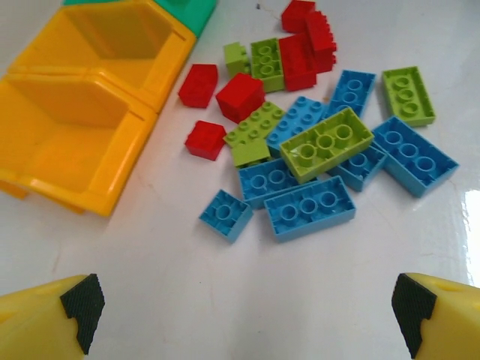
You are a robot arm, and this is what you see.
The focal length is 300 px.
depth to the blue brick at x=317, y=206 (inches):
9
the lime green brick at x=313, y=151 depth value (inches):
9
